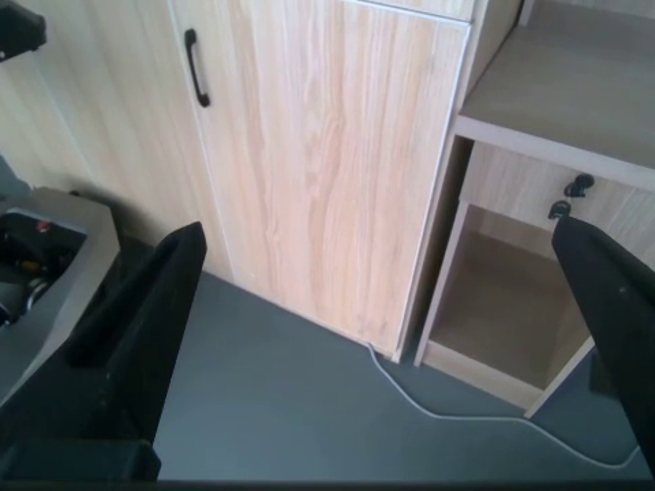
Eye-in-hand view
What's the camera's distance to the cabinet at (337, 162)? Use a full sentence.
In camera coordinates, the cabinet at (337, 162) has a depth of 72.4 centimeters.

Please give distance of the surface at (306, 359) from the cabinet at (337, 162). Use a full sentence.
The real-world distance between the surface at (306, 359) and the cabinet at (337, 162) is approximately 56.7 centimeters.

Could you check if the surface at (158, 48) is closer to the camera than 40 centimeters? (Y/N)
N.

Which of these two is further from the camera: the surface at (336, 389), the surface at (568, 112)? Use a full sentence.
Of the surface at (336, 389) and the surface at (568, 112), the one sitting further away is the surface at (336, 389).

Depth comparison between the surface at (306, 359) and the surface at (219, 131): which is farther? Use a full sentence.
Of the two, the surface at (306, 359) and the surface at (219, 131), the farther is the surface at (306, 359).

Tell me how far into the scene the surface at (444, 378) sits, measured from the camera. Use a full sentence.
The camera is separated from the surface at (444, 378) by 107.7 centimeters.

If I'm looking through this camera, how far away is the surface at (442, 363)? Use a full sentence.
Looking through the camera, the surface at (442, 363) is about 105.1 centimeters away.

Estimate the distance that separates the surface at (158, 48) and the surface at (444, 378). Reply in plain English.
Straight-line distance, the surface at (158, 48) to the surface at (444, 378): 91.5 centimeters.

